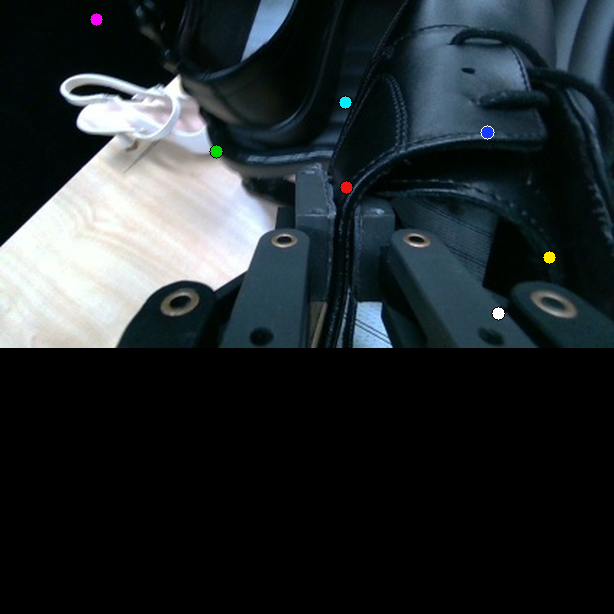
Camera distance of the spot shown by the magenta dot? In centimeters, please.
87.6 cm
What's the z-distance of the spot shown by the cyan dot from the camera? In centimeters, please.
23.3 cm
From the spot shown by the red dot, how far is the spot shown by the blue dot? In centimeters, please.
3.7 cm
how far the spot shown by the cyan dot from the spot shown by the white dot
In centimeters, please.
19.8 cm
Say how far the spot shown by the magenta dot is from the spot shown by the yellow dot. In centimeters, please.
112.4 cm
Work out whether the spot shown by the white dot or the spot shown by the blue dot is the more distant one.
The spot shown by the blue dot
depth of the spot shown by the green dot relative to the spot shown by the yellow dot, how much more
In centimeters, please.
17.8 cm
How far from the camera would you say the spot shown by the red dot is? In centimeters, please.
8.6 cm
